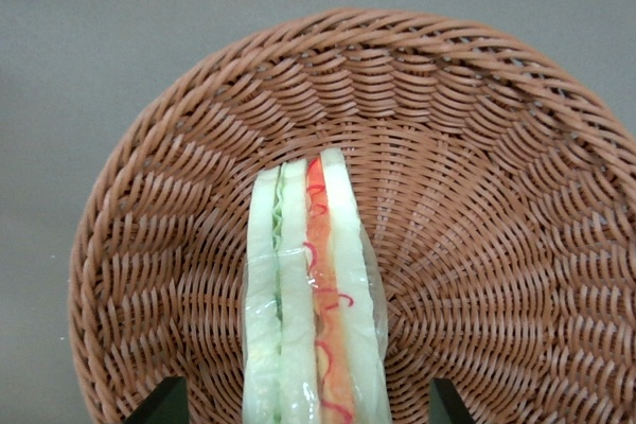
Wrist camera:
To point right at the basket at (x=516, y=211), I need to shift eleven centimetres to the right and six centimetres up.
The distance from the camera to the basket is twenty-three centimetres.
